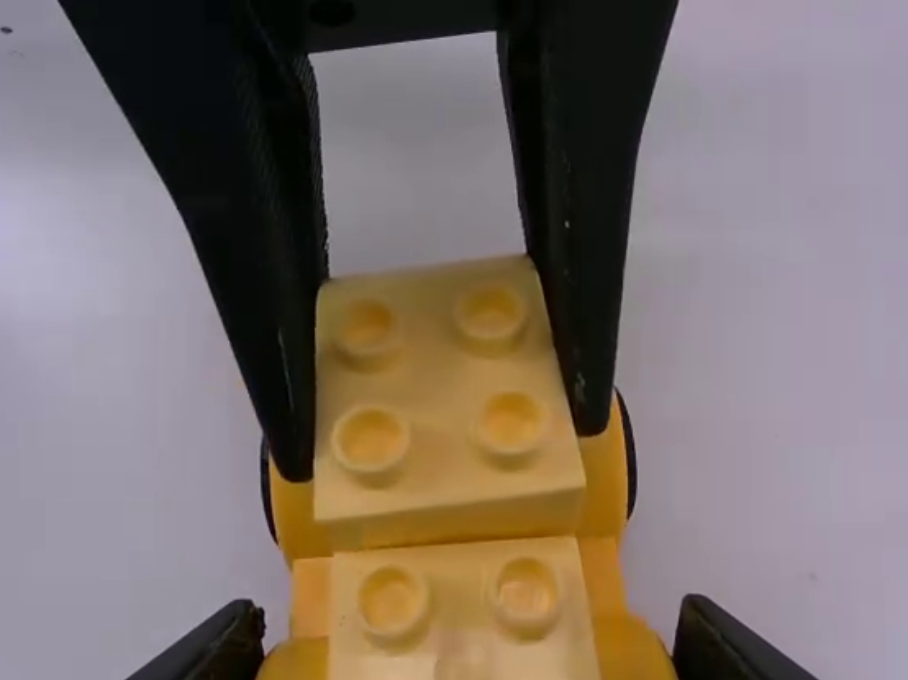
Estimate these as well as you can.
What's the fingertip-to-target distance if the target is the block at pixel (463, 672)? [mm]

about 24 millimeters

